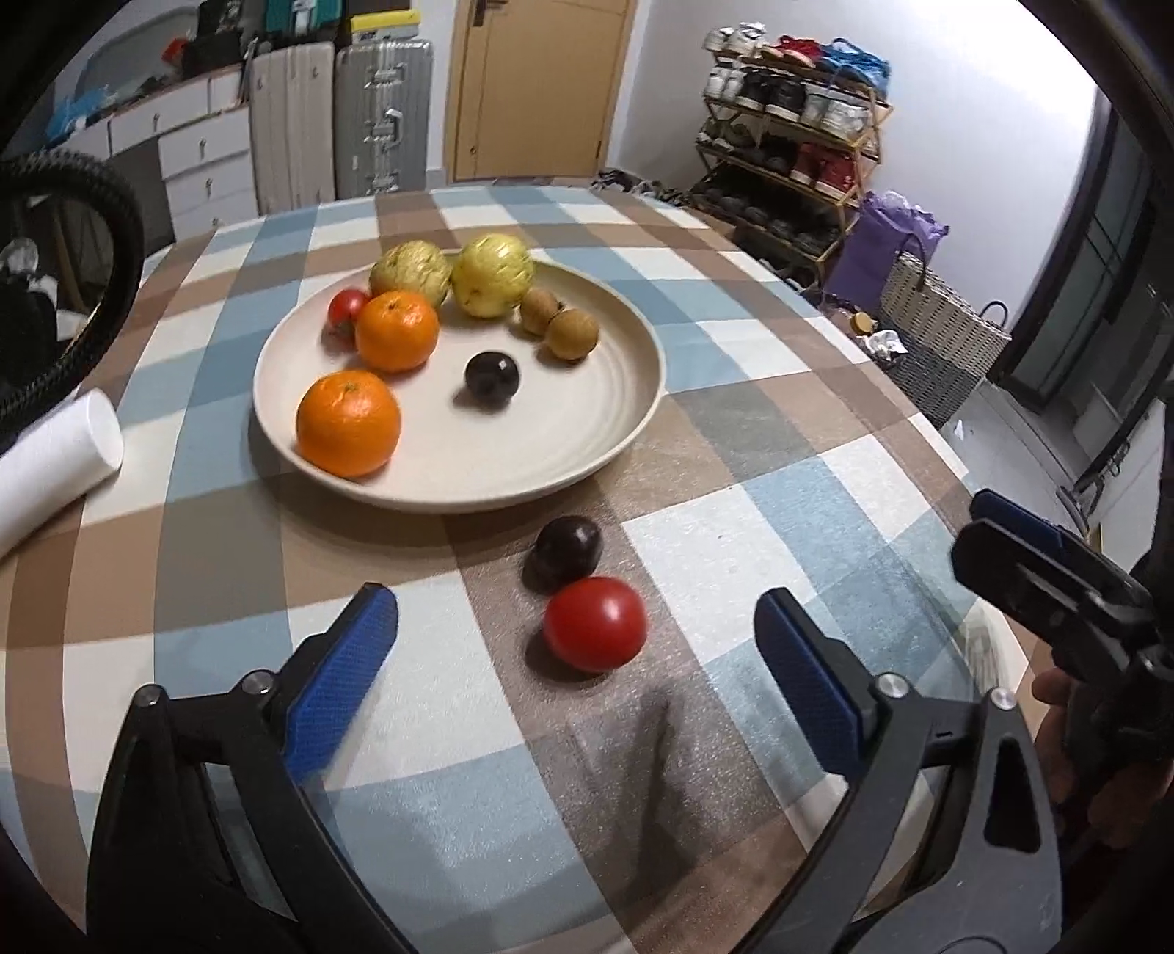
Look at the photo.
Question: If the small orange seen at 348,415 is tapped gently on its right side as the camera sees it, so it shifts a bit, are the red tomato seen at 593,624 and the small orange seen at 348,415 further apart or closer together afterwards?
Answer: further apart

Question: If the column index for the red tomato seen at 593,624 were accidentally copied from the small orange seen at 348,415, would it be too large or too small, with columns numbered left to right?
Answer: too small

